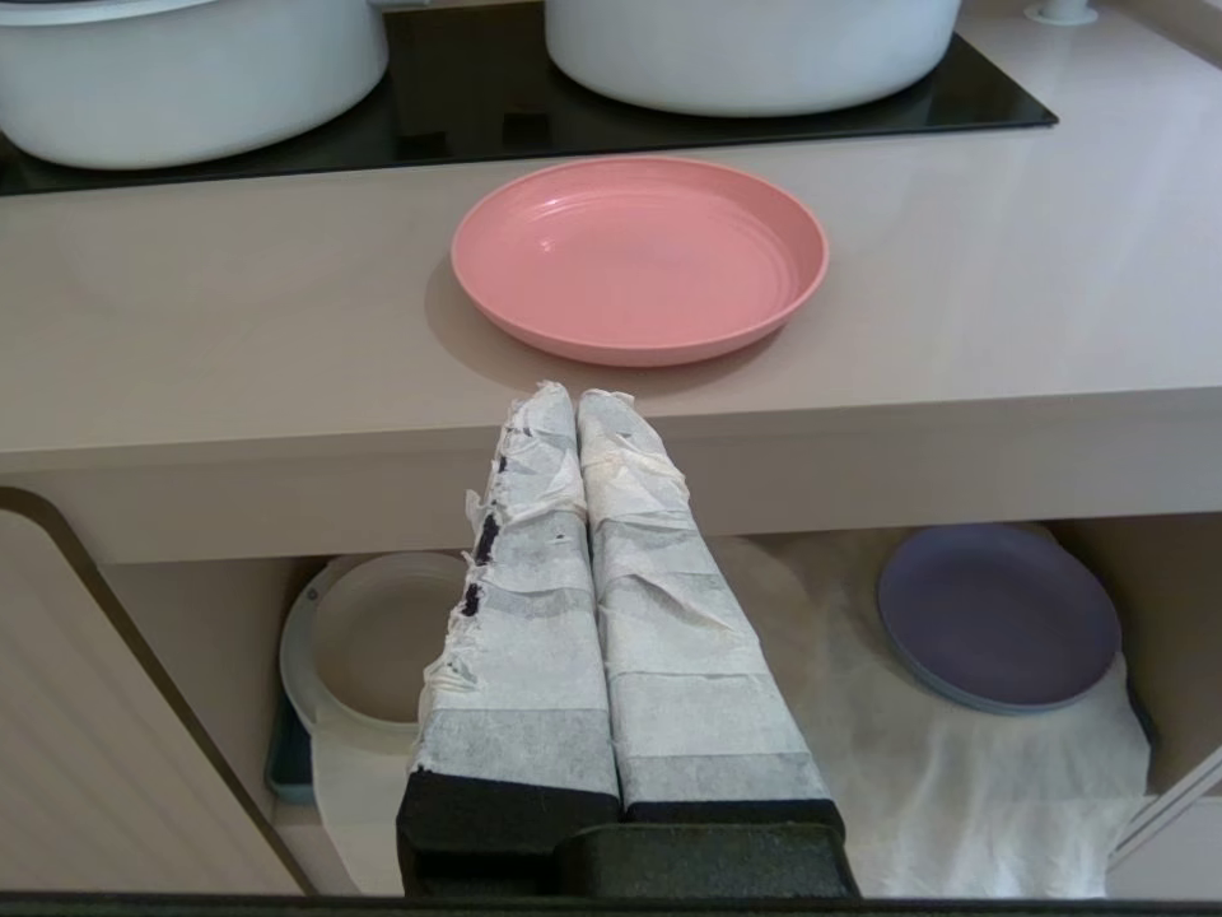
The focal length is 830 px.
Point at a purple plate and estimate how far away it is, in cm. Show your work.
Location: (997, 617)
Edges: (880, 618), (1118, 618)
Size in pixels = 1118 - 880 = 238 px
Physical size ~ 19.9 cm
Depth = focal length * physical size / size in pixels = 830 * 19.9 / 238 = 69.4 cm
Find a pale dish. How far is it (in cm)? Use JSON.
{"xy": [371, 638], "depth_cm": 80.6}
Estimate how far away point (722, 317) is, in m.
0.435
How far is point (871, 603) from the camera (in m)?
0.781
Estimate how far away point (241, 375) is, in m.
0.433
